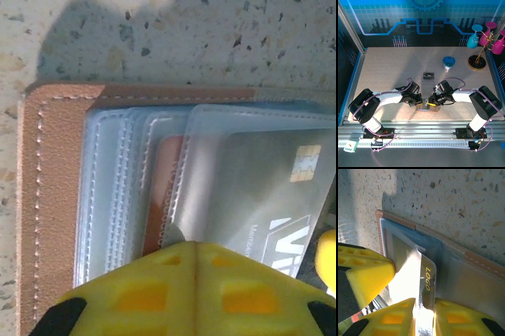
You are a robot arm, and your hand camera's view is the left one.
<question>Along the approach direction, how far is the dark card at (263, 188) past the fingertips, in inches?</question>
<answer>Along the tool axis, the dark card at (263, 188) sits beyond the tool tip by 0.5 in.</answer>
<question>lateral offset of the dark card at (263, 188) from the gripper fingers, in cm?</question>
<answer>In the left-right direction, the dark card at (263, 188) is displaced from the claw by 1.9 cm right.</answer>
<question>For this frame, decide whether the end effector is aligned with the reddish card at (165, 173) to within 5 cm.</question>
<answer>yes</answer>
